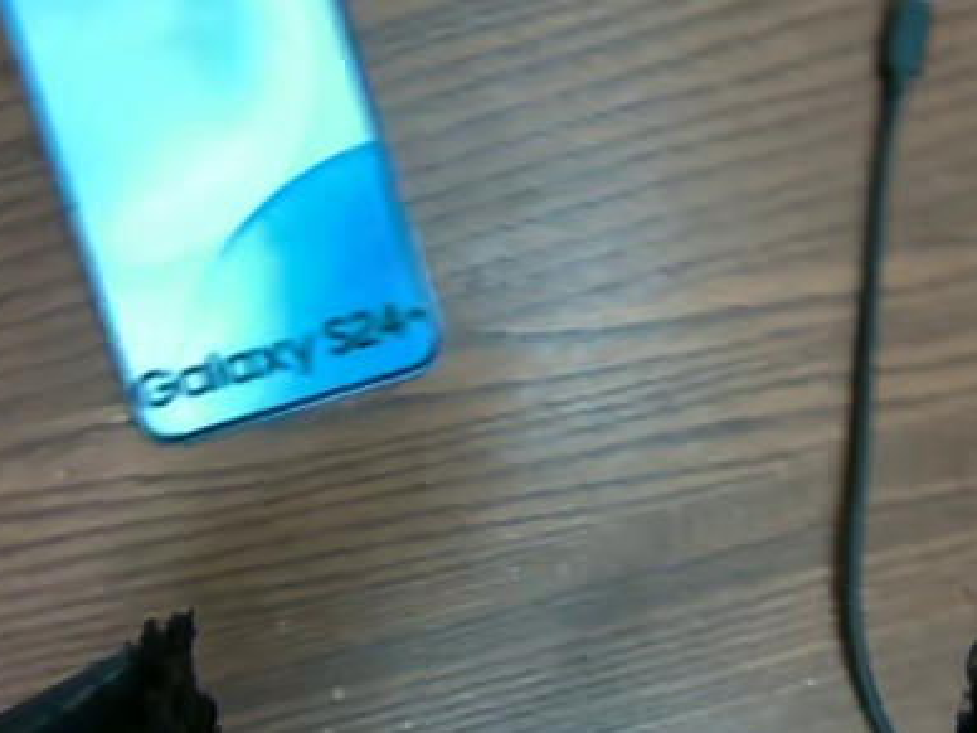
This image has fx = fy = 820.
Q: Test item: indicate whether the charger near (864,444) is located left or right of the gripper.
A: Right.
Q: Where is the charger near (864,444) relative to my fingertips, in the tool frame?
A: 0.079m to the right, 0.042m down, 0.131m forward.
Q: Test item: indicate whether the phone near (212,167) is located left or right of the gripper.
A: Left.
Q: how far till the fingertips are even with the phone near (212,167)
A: Around 0.128m.
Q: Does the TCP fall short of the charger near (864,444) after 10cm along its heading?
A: Yes.
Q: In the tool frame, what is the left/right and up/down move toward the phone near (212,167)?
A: 0.090m to the left, 0.035m up.
